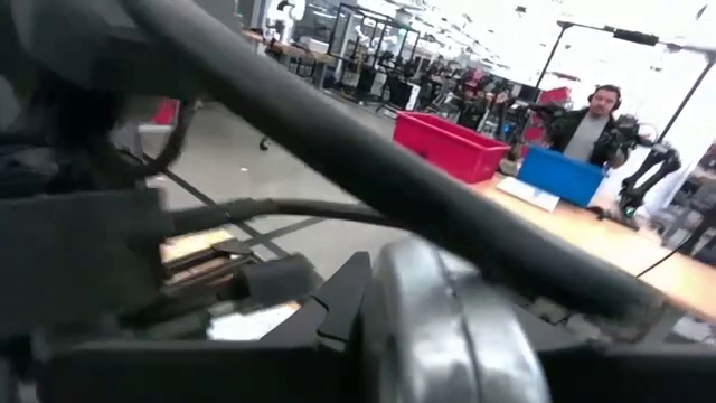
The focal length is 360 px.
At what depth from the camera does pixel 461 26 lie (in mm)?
5271

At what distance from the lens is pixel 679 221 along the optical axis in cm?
233.4

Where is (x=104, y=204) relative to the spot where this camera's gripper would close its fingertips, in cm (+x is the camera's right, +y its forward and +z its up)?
(-9.8, 1.3, 1.8)

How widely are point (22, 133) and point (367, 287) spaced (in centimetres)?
13.4

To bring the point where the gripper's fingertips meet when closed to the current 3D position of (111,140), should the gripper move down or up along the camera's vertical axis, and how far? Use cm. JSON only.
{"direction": "up", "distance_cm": 4.2}

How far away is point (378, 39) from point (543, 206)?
4.841 metres

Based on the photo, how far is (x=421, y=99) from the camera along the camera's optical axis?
585.7cm

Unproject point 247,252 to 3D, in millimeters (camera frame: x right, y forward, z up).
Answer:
(-226, 730, -98)

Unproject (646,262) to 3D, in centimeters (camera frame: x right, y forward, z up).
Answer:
(121.1, 151.7, -24.8)

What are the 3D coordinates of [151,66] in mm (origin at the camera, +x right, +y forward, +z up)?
(-62, 107, 41)

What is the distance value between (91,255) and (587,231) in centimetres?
194.8

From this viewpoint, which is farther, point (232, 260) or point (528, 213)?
point (528, 213)

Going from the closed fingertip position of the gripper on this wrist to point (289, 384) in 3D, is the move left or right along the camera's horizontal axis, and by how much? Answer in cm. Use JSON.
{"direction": "left", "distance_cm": 1.7}

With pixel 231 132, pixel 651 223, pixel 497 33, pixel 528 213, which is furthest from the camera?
pixel 497 33

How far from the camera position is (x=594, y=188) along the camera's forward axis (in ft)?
6.369

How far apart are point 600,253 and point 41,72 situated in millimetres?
1731

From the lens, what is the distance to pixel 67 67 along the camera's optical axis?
0.104 m

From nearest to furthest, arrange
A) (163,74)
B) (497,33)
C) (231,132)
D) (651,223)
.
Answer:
(163,74)
(651,223)
(231,132)
(497,33)

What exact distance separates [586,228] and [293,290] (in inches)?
74.69

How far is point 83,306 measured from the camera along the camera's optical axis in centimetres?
11.3

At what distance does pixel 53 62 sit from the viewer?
0.344 ft

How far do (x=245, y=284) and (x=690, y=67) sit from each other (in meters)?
3.275

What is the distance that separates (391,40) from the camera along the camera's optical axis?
226.59 inches

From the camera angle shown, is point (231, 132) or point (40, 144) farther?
point (231, 132)

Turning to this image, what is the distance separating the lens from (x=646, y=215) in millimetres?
2285

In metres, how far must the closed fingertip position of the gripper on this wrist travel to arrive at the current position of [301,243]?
2.188

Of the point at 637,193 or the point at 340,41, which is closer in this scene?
the point at 637,193
